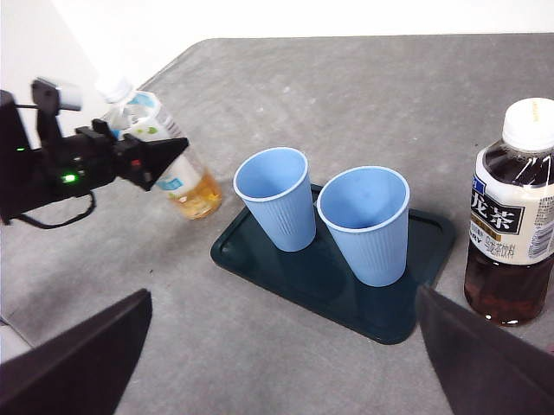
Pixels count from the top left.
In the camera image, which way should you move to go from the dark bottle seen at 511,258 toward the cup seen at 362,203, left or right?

left

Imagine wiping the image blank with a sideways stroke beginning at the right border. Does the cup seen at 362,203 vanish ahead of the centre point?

yes

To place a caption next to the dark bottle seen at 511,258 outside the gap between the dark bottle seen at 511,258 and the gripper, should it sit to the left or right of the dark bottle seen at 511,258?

right

